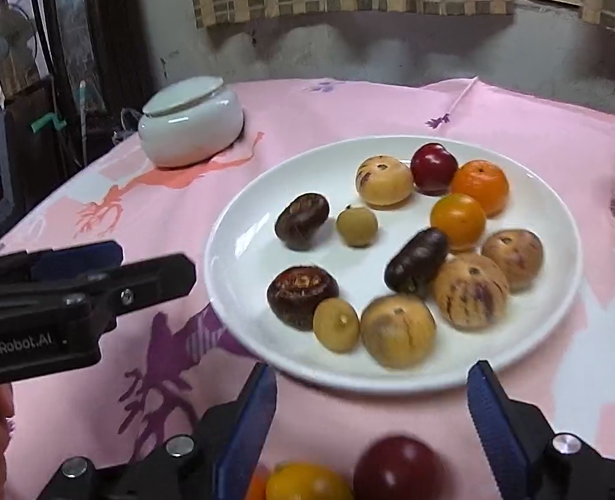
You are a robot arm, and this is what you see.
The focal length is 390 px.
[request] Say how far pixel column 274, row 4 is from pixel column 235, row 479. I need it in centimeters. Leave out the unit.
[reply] 113.2
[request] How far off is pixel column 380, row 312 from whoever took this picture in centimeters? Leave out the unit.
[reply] 18.9
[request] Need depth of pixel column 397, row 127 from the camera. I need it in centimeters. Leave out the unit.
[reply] 40.8
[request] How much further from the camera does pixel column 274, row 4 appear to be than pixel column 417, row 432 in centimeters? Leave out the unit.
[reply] 75.8
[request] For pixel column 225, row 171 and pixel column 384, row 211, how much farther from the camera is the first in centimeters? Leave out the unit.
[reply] 11.1
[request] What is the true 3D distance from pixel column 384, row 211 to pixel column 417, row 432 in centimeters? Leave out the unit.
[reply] 18.1
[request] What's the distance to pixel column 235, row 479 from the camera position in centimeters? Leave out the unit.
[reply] 7.7
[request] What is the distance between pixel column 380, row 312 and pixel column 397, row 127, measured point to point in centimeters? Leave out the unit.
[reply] 28.3
